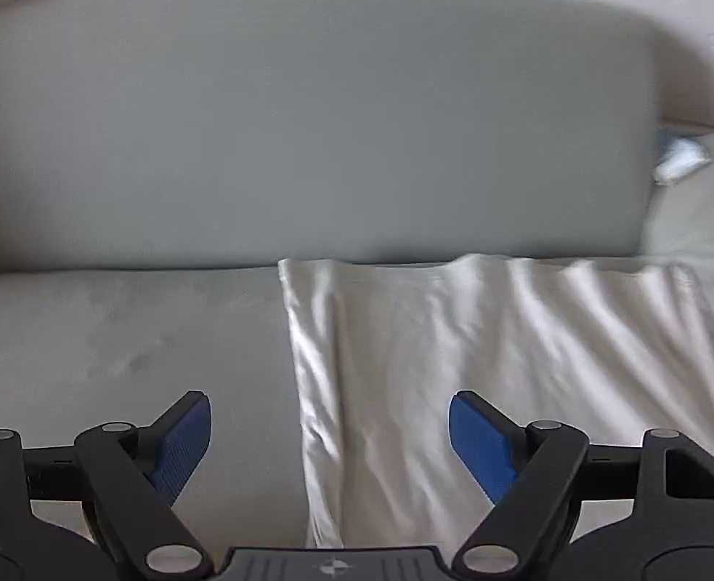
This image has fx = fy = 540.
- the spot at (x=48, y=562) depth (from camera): 2.1 in
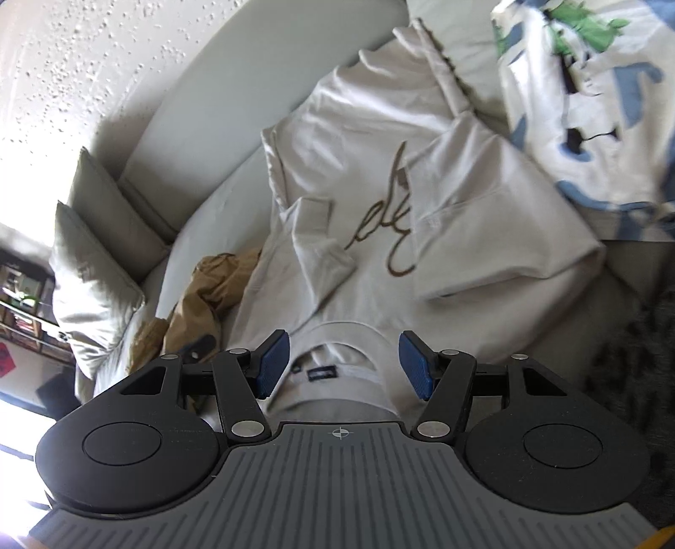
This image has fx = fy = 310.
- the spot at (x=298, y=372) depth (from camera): 10.0 in
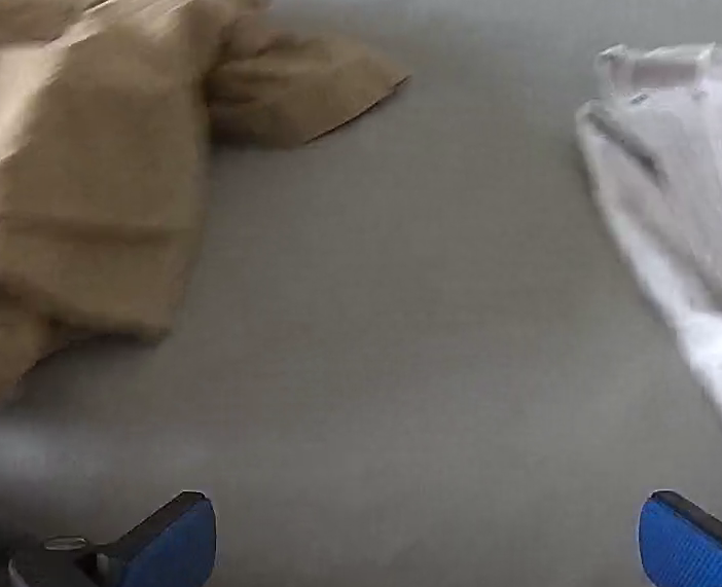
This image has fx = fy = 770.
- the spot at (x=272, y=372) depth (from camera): 10.0 in
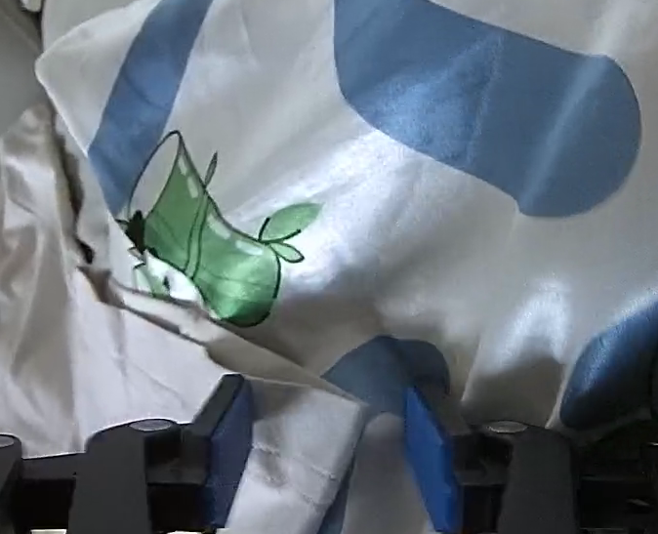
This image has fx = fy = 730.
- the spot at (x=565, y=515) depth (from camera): 3.0 in
